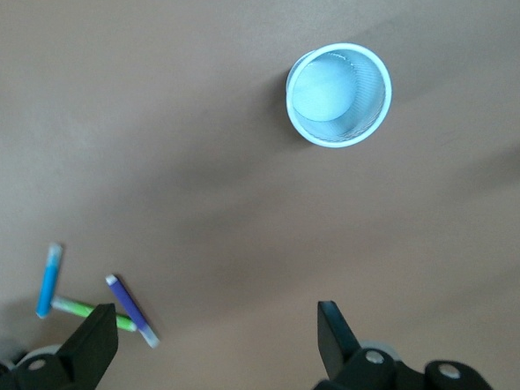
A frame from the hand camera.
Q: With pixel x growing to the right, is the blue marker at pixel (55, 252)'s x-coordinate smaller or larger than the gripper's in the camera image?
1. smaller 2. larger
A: 1. smaller
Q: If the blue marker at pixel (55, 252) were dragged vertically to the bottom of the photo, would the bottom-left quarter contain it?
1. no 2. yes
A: 2. yes
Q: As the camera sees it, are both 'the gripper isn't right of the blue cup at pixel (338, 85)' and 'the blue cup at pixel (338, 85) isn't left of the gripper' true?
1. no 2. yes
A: 2. yes
